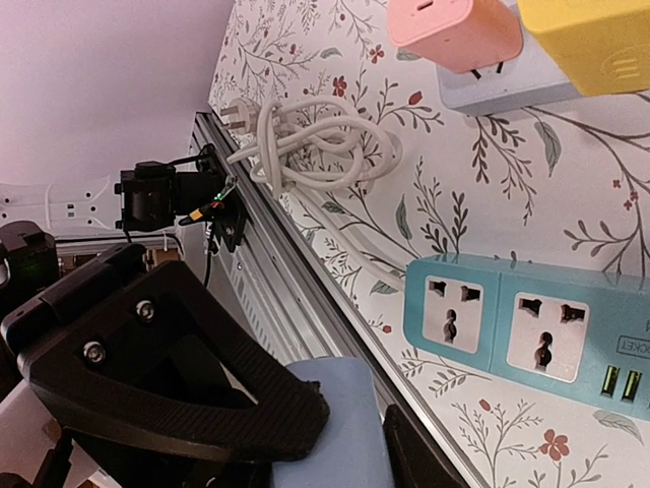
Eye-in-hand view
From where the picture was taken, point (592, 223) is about 0.124 meters away.
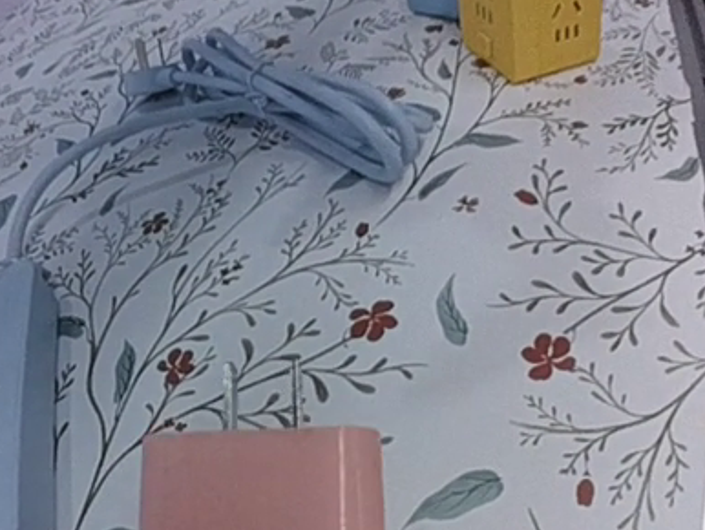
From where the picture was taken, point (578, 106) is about 0.294 meters away.
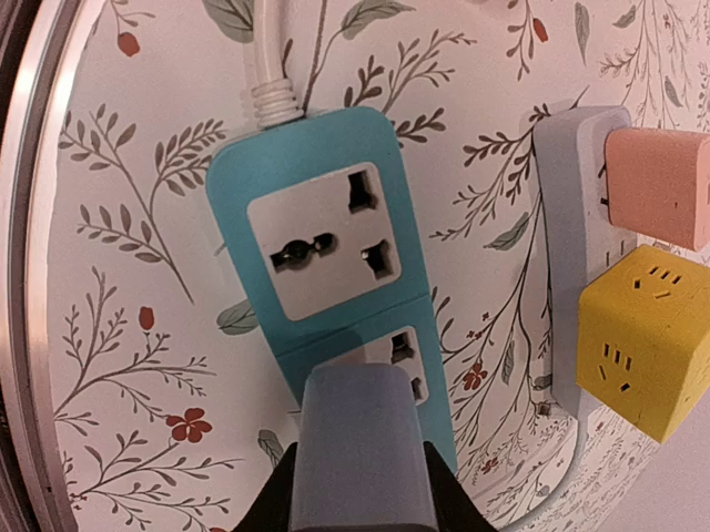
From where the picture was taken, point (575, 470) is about 0.202 meters away.
